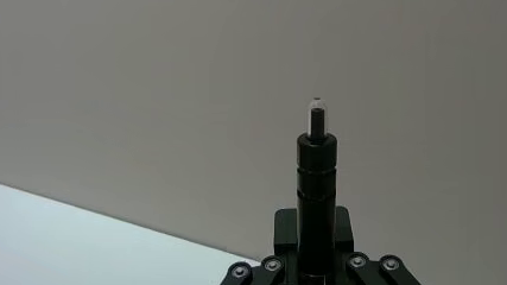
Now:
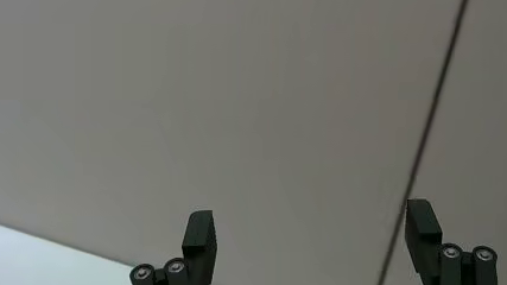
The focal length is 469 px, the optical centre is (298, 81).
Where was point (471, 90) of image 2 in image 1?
out of view
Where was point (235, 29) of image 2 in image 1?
[330, 50]
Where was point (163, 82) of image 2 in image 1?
[273, 107]
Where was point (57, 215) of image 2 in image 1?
[205, 230]
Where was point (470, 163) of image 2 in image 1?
out of view
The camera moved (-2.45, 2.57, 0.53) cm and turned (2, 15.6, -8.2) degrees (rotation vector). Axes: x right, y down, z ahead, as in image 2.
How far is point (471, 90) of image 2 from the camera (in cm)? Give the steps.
Same point in image 1: out of view, so can't triangulate
Depth ≈ 34.0 cm
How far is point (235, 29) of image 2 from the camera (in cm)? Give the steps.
Same point in image 1: (330, 50)
Lens distortion: small
Without the rotation = (330, 50) rotated by (-2, -15.6, 8.2) degrees = (204, 62)
Disparity in y = 62 - 29 = 33 px
Pixels from centre = 62 - 81 = -19 px
Depth = (focal length * move down - pixels from centre * move ahead) / disparity = (469 * 2.57 - (-19) * 0.53) / 33 = (1205.33 - (-10.07)) / 33 = 1215.4 / 33 = 36.8 cm
